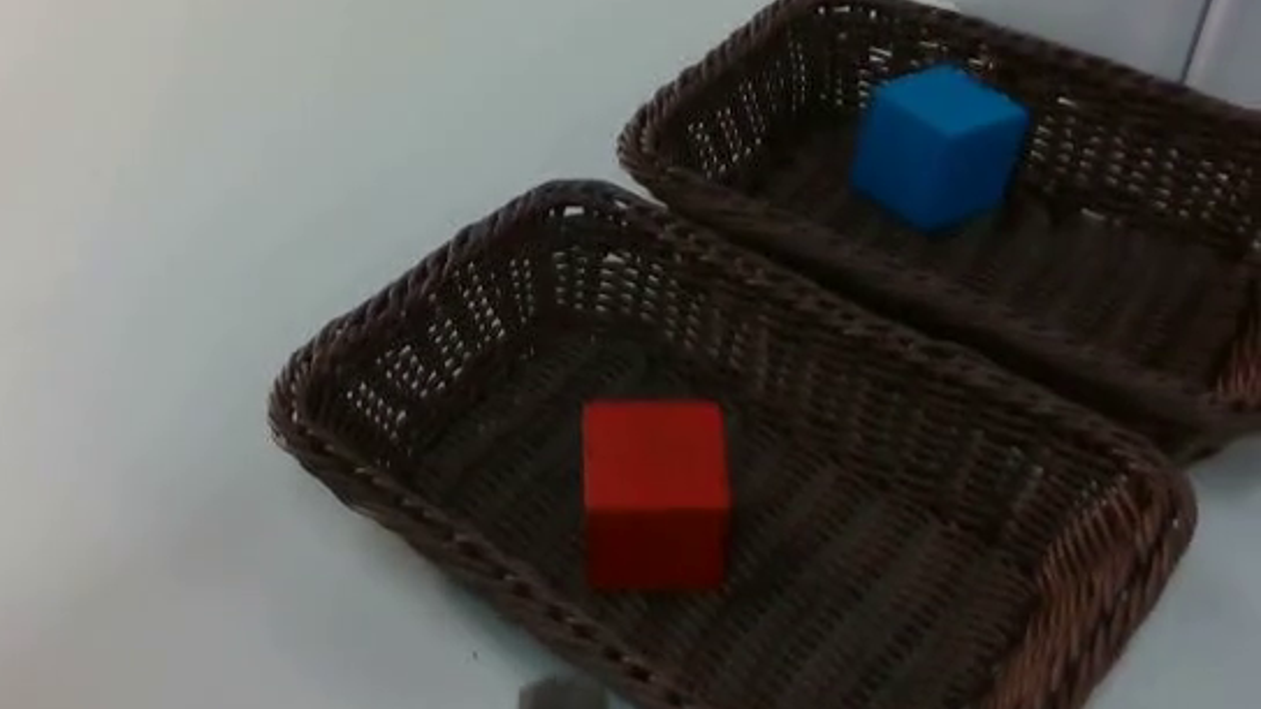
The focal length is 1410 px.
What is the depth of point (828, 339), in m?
0.54
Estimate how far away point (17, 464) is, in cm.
58.8
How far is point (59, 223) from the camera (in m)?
0.70
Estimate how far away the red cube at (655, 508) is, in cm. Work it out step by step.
Actual size: about 6.8 cm
Edges: (655, 401), (655, 589)
Size in pixels = 589 - 401 = 188 px
Distance from the camera = focal length * actual size / size in pixels = 1410 * 6.8 / 188 = 51.0 cm
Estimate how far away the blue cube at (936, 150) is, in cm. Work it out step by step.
Actual size: about 7.1 cm
Edges: (909, 223), (966, 74)
Size in pixels = sqrt((966 - 909)^2 + (223 - 74)^2) = 160 px
Distance from the camera = focal length * actual size / size in pixels = 1410 * 7.1 / 160 = 62.6 cm
